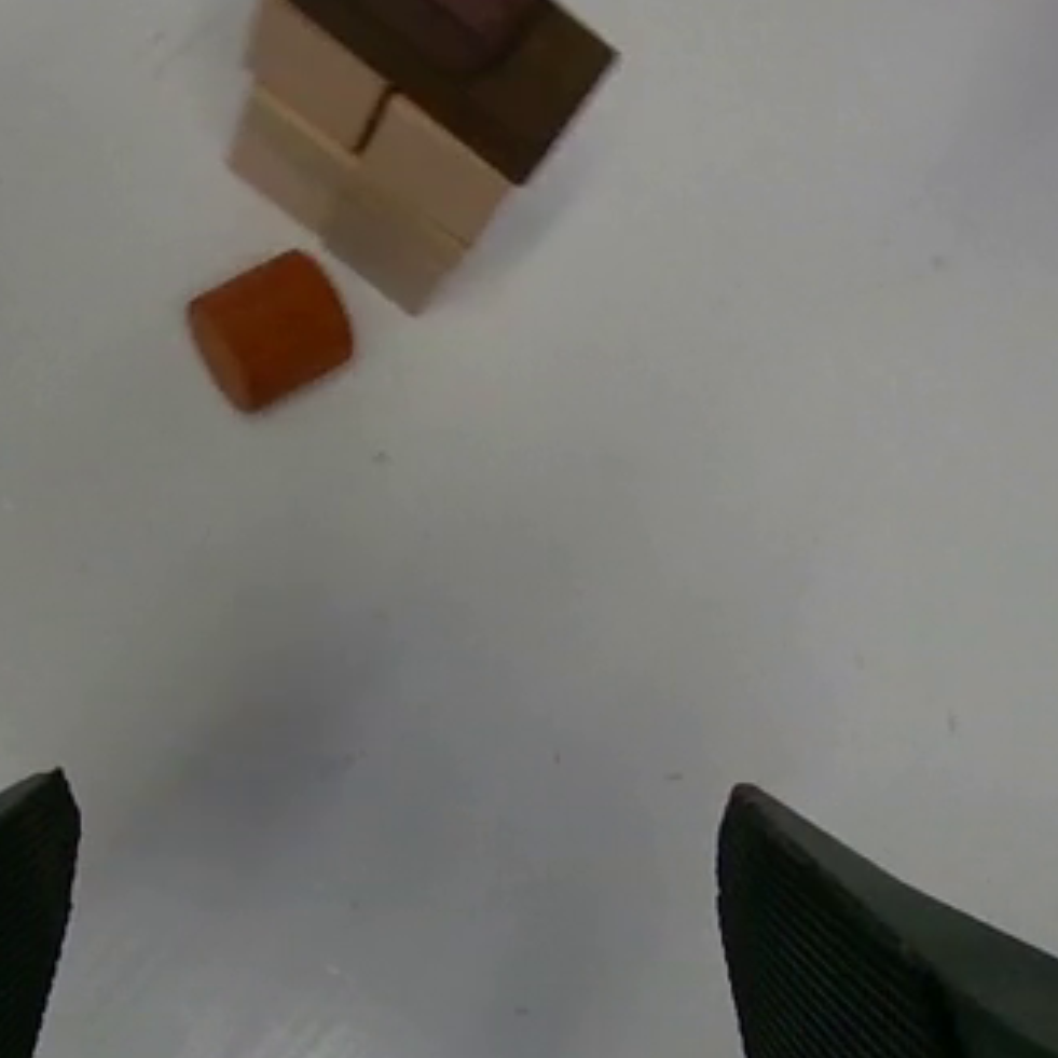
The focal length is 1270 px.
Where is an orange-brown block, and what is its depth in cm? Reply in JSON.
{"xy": [273, 334], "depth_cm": 28.8}
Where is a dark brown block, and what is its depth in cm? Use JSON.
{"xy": [512, 108], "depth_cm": 24.5}
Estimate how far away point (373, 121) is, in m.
0.27
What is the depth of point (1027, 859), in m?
0.36
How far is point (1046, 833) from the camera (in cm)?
36.3
